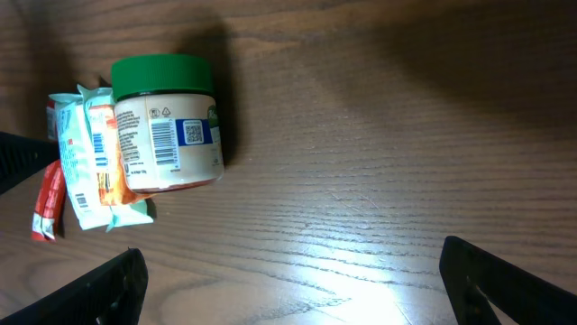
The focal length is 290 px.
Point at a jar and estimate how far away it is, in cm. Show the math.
Position in the image: (165, 108)
Edge pixels: (157, 54), (177, 189)
Span in pixels = √((177 - 157)² + (189 - 54)²) = 136 px
Actual span ≈ 8.4 cm
Distance = focal length × actual span / span in pixels = 290 × 8.4 / 136 = 17.9 cm
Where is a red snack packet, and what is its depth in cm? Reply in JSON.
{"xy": [52, 190], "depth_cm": 29.8}
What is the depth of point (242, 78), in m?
0.22
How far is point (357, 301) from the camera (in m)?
0.21
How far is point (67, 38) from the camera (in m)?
0.29
